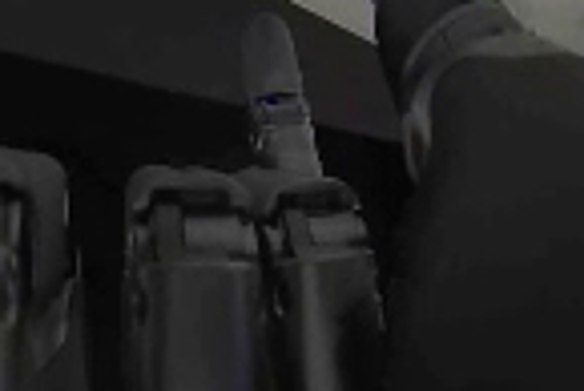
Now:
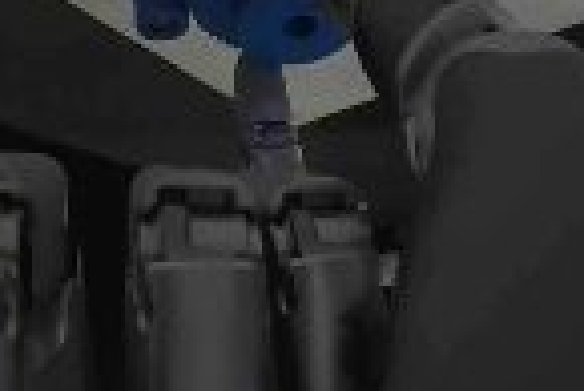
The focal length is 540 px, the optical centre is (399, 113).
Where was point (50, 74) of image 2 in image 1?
[347, 85]
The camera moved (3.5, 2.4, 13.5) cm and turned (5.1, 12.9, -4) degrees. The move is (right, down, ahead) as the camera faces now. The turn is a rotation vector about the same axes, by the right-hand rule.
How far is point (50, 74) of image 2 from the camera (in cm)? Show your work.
Match in image 1: (347, 85)
Lens distortion: too large to triangulate
Estimated depth ≈ 19.7 cm
